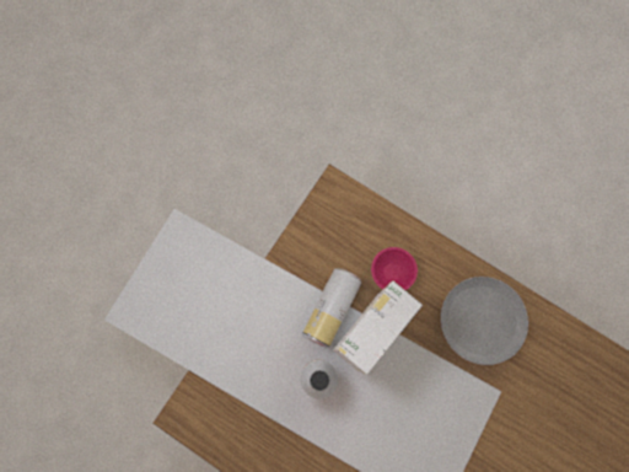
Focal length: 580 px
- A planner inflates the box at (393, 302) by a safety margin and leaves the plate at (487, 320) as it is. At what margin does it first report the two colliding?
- 6.7 cm
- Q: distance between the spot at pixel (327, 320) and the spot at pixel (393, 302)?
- 17.3 cm
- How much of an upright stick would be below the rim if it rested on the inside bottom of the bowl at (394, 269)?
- 2.8 cm
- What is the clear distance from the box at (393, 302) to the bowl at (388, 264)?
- 0.9 cm
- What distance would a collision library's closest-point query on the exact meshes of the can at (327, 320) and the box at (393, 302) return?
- 0.8 cm
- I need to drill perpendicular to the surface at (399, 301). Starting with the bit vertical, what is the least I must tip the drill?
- 0°
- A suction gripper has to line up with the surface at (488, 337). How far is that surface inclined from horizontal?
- 0°
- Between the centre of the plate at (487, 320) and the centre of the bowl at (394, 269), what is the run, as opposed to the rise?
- 18.1 cm
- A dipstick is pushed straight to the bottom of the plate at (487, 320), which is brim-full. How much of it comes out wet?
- 1.5 cm
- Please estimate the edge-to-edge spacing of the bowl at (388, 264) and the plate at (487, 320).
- 6.4 cm
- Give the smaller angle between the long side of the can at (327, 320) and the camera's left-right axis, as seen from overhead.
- 63°
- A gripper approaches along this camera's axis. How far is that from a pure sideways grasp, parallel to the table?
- 78°
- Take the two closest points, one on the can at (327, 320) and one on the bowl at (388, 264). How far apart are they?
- 2.2 cm
